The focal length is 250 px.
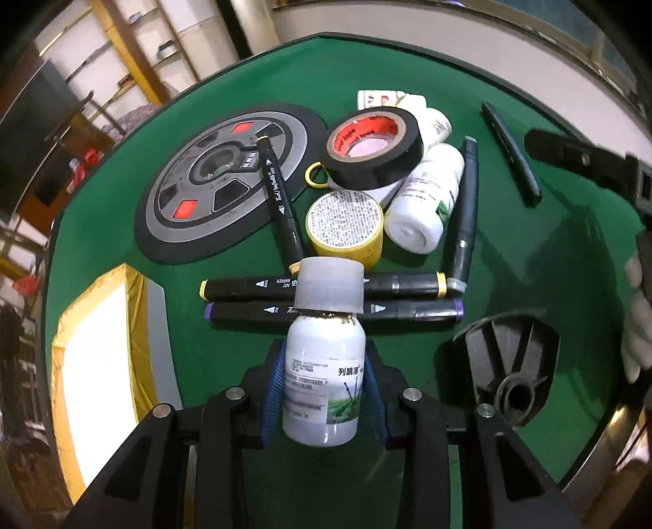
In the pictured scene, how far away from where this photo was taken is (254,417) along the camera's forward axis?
0.228 ft

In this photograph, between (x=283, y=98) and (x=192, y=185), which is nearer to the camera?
(x=192, y=185)

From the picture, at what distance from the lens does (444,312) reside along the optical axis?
0.368ft

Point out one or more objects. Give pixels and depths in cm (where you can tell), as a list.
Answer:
- black tape roll (373,147)
- white bottle (322,346): 9.2 cm
- yellow tin (346,226): 11.8 cm

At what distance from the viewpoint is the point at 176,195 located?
0.685ft

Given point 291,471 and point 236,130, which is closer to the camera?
point 291,471

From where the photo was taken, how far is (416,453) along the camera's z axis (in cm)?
5.1

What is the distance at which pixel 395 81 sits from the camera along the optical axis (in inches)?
9.36

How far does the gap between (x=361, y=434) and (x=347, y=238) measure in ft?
0.32

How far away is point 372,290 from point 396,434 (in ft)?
0.24

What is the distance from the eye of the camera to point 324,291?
0.09 meters

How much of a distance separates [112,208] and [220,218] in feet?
0.75

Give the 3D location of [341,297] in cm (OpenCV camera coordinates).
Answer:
(0.7, 0.6, 9.4)

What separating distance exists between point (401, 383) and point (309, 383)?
0.04 m

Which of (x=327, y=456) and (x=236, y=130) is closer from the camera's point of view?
(x=327, y=456)

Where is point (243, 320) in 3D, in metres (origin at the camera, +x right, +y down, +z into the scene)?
(-0.043, 0.022, 0.131)

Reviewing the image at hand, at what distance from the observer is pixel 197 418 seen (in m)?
0.07

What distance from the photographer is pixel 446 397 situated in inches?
4.21
